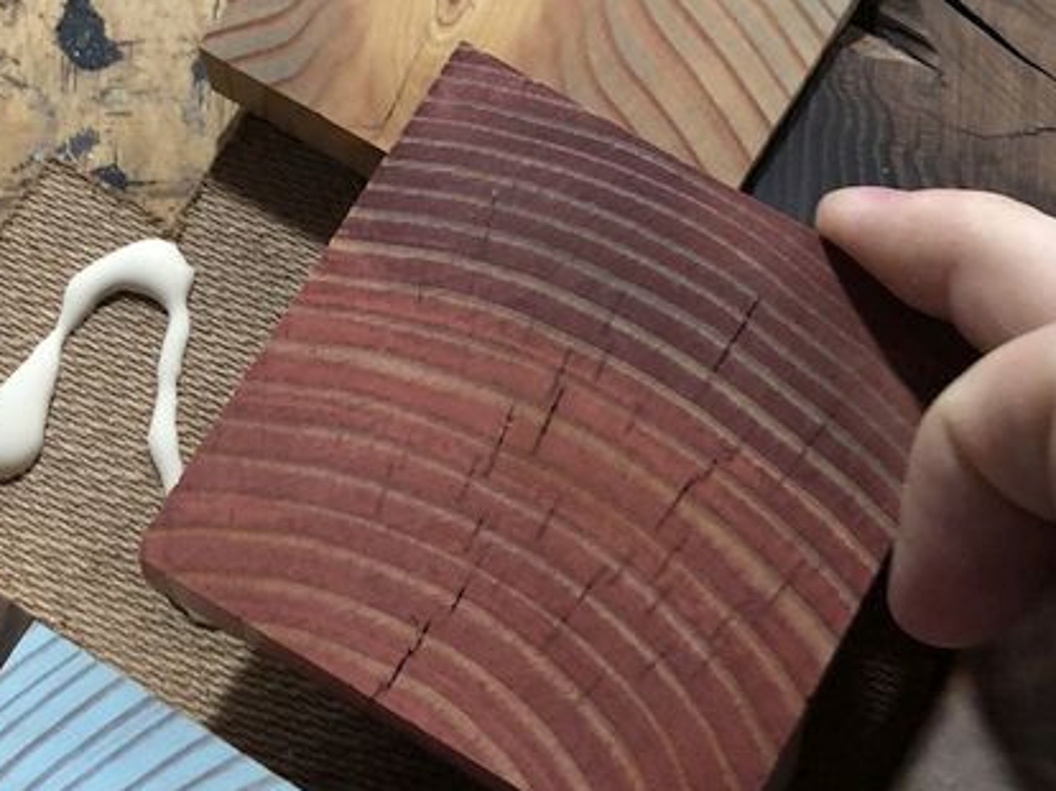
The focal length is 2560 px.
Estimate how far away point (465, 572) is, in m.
0.33
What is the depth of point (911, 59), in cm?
38.3
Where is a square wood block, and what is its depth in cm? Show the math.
Location: (562, 463)
Edges: (348, 218), (792, 731)
Size in pixels = sqrt((792 - 348)**2 + (731 - 218)**2) = 678 px
Real size ~ 8.9 cm
Depth = focal length * real size / size in pixels = 2560 * 8.9 / 678 = 33.6 cm
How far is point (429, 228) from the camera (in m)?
0.35
